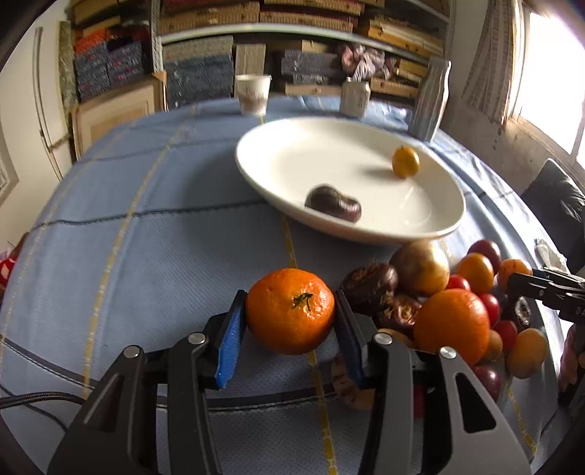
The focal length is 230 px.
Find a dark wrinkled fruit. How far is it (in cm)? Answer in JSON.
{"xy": [333, 204], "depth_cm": 15.9}
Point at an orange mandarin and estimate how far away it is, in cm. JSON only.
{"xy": [291, 311], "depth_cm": 9.9}
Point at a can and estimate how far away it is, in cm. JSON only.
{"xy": [354, 98], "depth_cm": 40.9}
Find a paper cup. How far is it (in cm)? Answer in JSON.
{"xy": [252, 94], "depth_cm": 37.0}
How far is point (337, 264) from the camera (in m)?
0.168
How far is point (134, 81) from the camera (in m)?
0.797
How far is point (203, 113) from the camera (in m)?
0.421
